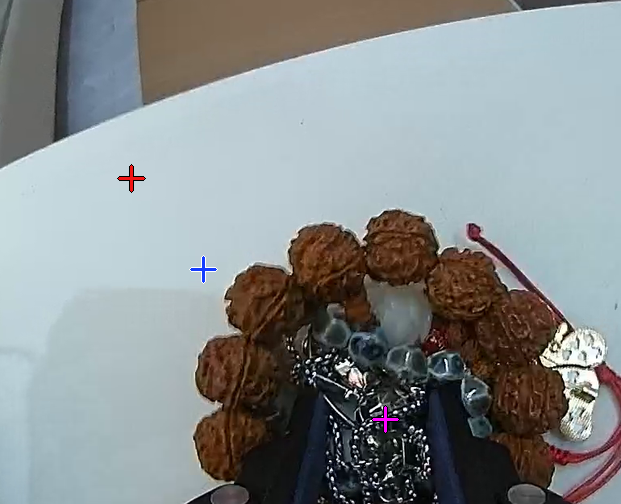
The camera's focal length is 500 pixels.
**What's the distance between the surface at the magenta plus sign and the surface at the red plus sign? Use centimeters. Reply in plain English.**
Taking depth into account, the surface at the magenta plus sign and the surface at the red plus sign are 11.7 cm apart.

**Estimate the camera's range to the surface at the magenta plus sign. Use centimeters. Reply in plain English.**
The surface at the magenta plus sign lies at roughly 10.8 cm from the camera.

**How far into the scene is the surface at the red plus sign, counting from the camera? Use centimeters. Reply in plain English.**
Looking through the camera, the surface at the red plus sign is about 16.4 cm away.

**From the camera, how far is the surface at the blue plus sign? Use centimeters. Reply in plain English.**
In camera coordinates, the surface at the blue plus sign has a depth of 14.8 cm.

